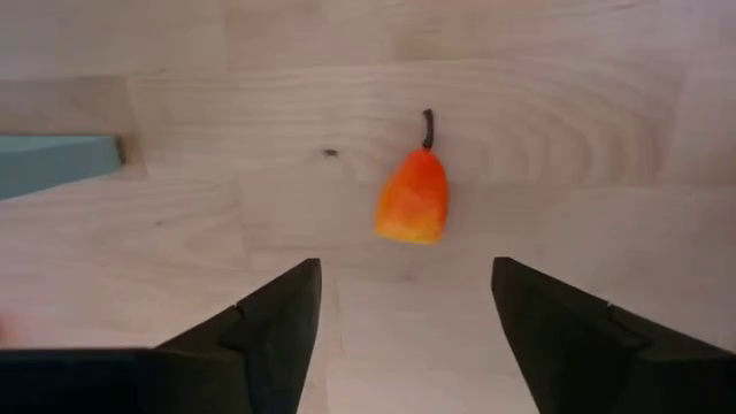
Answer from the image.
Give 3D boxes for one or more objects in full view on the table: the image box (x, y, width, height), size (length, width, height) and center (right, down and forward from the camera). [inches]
- orange toy pear: [375, 109, 73, 135]; [1.7, 1.0, 1.0]; [0.8, -0.5, 5.5] in

